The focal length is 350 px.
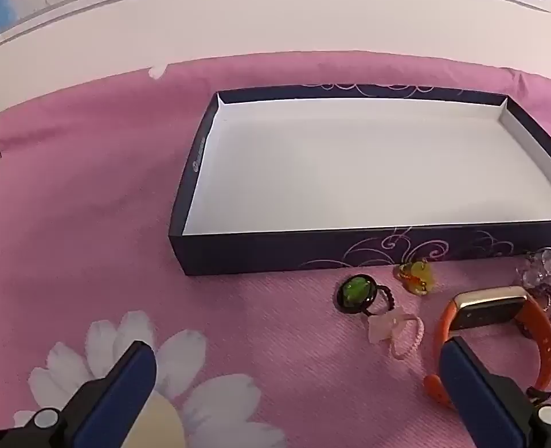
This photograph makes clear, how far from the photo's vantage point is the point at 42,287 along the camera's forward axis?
0.195 metres

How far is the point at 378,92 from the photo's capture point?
0.304 meters

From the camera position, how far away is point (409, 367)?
0.145 m

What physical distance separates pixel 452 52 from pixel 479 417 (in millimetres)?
409

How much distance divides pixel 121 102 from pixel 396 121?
30.4cm

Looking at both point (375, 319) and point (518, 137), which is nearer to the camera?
point (375, 319)

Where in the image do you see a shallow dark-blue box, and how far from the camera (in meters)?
(386,249), 0.180 meters

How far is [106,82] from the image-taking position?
367 mm

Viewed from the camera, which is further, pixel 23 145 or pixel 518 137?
pixel 23 145

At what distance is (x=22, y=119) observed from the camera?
37.1cm

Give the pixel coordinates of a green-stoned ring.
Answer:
(355, 295)

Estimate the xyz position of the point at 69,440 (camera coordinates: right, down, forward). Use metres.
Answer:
(-0.046, 0.046, 0.057)

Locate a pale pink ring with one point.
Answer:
(394, 335)

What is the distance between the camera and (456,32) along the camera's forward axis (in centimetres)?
33.0

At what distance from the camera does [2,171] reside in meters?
0.327

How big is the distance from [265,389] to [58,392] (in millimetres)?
109

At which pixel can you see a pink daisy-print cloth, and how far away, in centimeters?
(76, 240), 22.6 centimeters

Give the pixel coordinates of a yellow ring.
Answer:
(417, 276)

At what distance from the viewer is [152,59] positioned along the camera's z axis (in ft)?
1.202

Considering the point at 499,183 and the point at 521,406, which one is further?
the point at 499,183

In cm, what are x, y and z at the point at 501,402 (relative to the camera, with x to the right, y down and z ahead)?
(5.4, 4.3, 6.4)

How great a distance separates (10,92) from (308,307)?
502 mm
